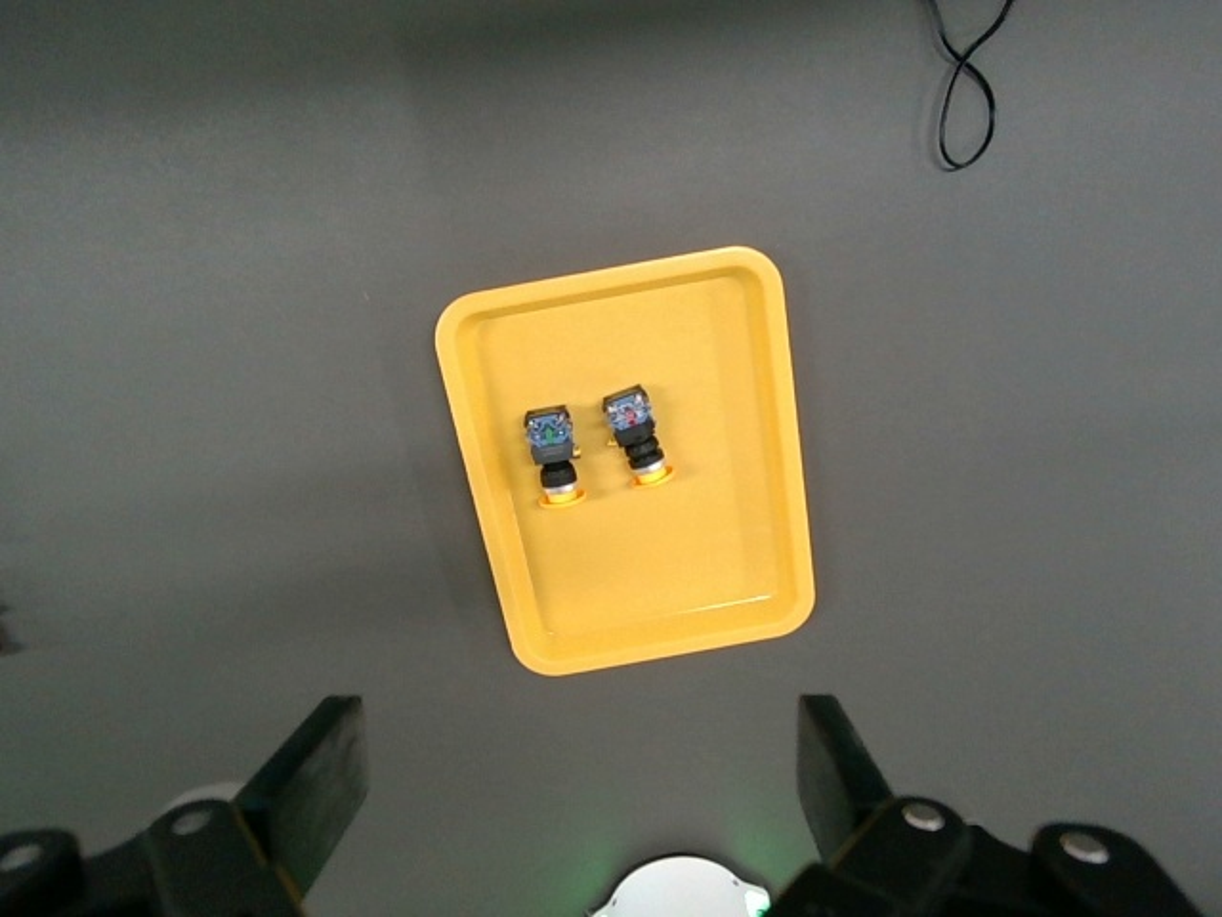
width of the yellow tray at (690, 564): 26 cm
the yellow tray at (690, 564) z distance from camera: 65 cm
